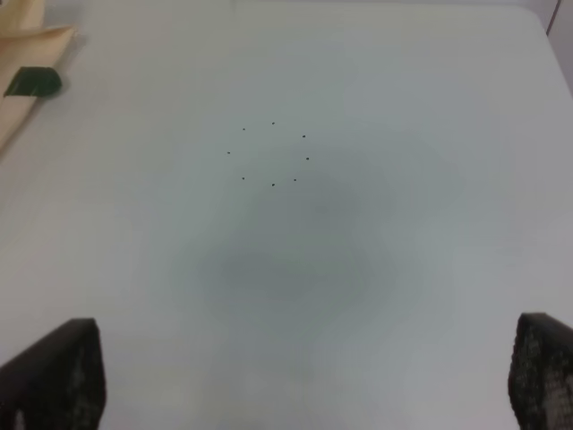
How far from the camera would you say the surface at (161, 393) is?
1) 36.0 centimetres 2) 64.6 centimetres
1

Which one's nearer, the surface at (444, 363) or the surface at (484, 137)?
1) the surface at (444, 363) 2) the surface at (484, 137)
1

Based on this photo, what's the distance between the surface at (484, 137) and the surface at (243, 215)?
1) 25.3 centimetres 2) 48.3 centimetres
1

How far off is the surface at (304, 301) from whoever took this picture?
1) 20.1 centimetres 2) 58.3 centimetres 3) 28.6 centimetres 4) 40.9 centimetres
4

